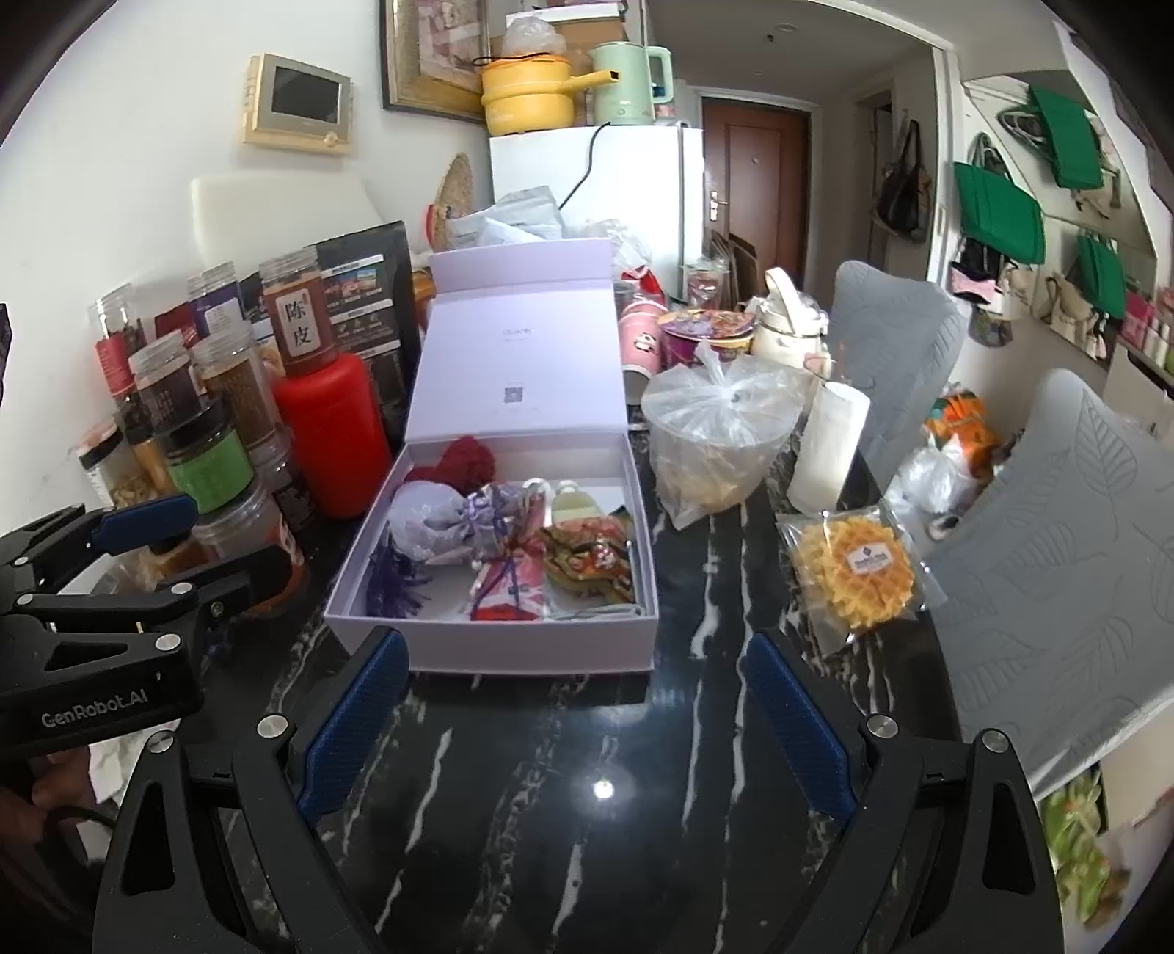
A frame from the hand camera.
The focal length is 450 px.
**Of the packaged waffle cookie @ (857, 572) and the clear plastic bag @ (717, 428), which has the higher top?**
The clear plastic bag

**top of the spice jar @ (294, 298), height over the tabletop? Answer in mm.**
256 mm

